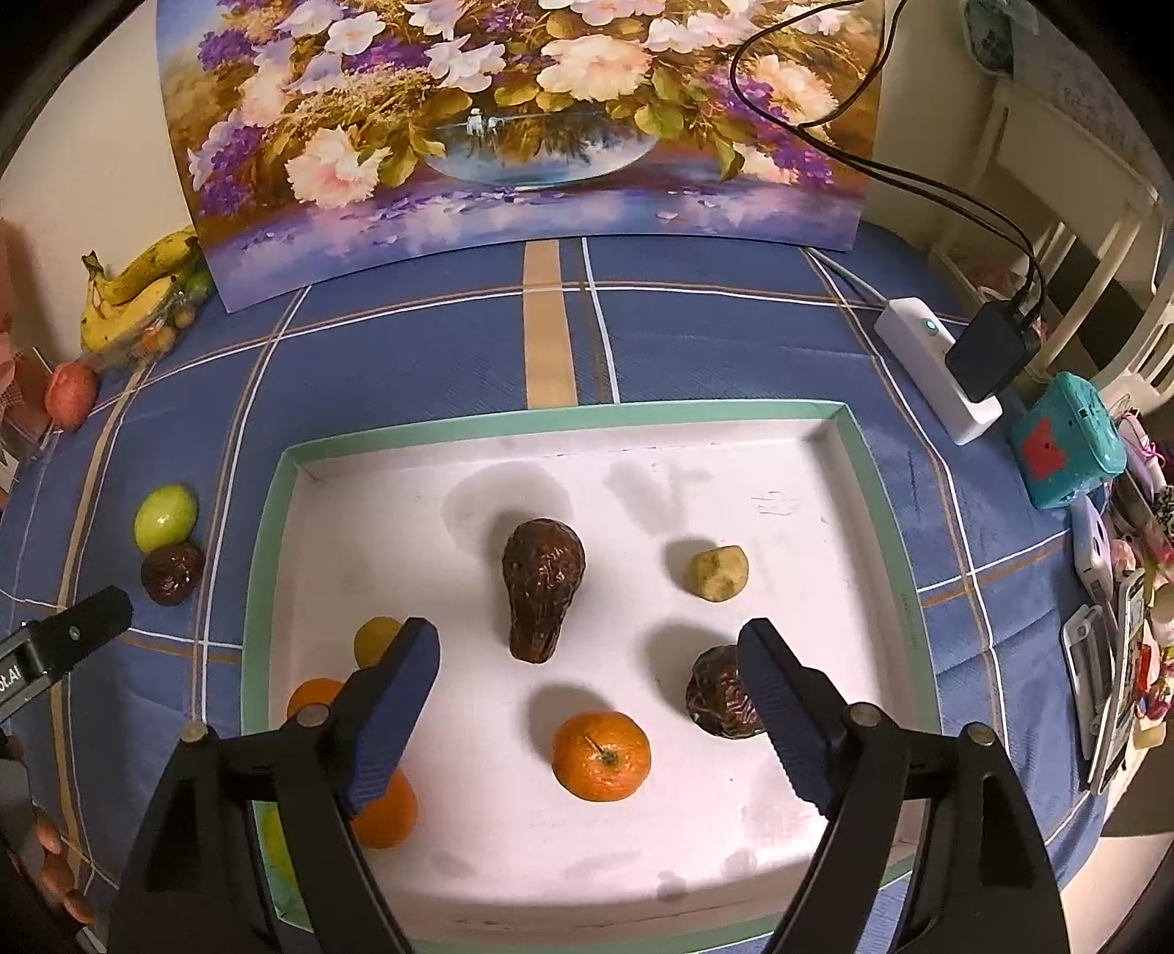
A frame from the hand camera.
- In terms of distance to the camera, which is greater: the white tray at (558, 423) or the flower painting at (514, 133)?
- the flower painting
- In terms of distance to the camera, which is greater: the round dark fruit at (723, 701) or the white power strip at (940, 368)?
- the white power strip
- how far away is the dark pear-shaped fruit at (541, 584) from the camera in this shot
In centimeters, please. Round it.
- roughly 16 centimeters
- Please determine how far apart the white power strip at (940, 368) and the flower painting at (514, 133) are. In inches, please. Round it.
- roughly 13 inches
